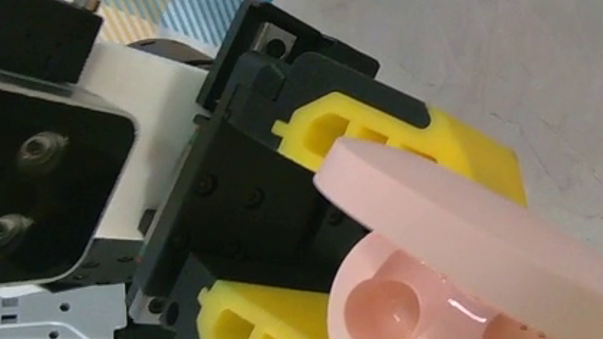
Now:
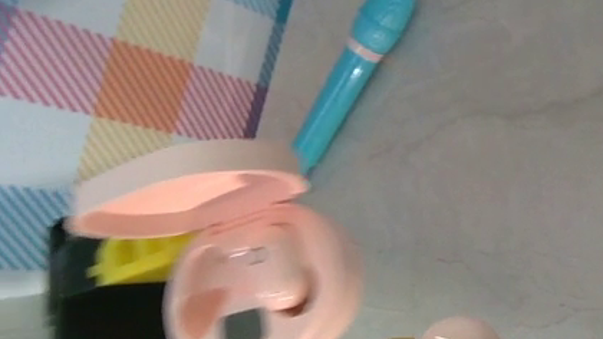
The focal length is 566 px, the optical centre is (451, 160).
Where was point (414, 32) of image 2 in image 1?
out of view
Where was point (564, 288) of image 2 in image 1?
out of view
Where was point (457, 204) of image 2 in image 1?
[532, 62]
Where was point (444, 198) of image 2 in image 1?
[519, 52]
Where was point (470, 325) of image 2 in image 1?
moved
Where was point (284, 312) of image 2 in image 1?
moved
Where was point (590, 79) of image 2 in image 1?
out of view
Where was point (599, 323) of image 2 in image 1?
out of view
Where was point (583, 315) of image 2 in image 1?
out of view
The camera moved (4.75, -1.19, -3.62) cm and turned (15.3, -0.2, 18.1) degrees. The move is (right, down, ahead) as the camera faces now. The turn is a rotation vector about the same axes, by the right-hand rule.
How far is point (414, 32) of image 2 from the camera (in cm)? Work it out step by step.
In image 1: out of view, so can't triangulate
Depth by eye ≈ 52.7 cm
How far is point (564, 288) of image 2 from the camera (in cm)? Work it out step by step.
In image 1: out of view, so can't triangulate
Depth by eye ≈ 37.6 cm
